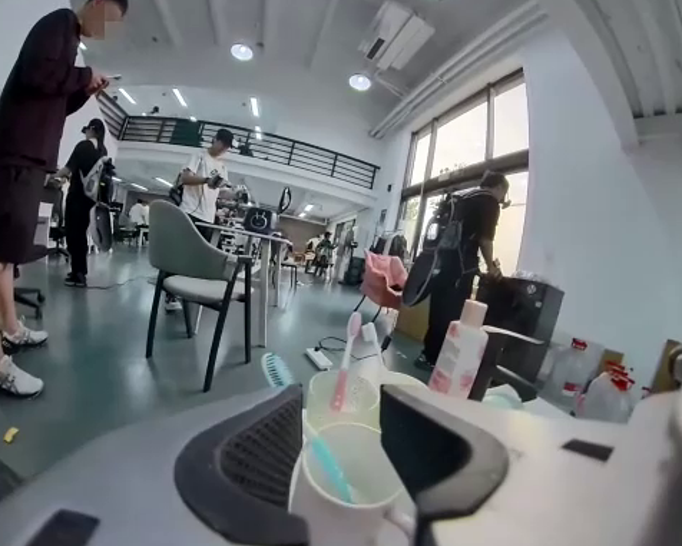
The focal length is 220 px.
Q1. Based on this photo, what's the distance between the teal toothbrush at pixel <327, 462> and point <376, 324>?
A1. About 2496 millimetres apart.

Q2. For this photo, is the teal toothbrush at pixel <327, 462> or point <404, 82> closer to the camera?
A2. Pretty sure it's the teal toothbrush at pixel <327, 462>.

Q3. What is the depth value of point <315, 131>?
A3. Point <315, 131> sits about 5669 millimetres away.

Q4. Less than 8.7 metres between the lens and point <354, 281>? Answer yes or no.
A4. Yes

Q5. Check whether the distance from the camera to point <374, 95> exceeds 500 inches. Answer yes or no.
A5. No

